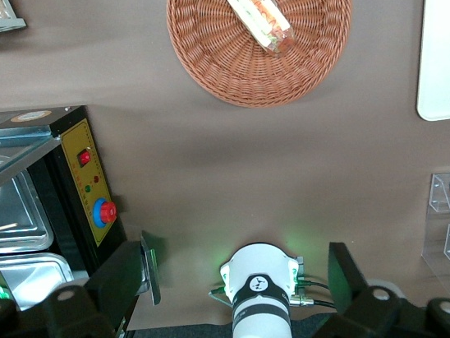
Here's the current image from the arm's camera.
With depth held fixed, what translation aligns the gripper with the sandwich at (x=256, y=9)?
8 millimeters right, 195 millimeters up
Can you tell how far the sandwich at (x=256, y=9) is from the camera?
456 millimeters
